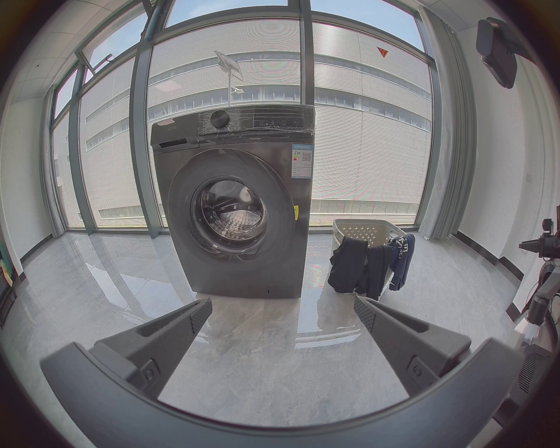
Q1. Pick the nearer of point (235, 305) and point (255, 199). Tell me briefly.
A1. point (255, 199)

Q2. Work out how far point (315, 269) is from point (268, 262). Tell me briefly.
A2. Around 455 mm, point to point.

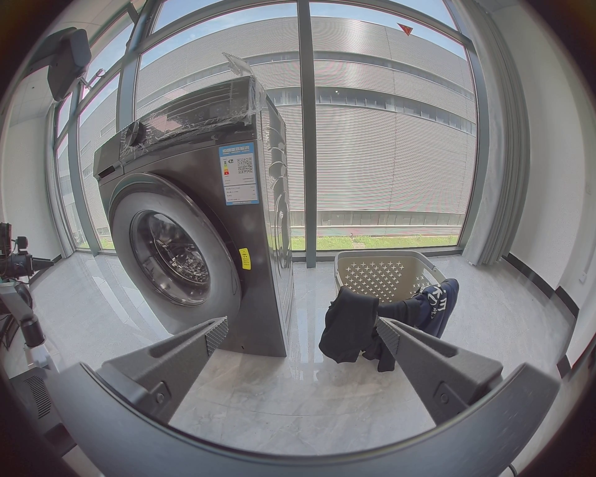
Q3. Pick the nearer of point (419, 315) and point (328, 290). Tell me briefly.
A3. point (419, 315)

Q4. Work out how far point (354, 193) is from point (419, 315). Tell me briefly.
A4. Around 867 mm, point to point.

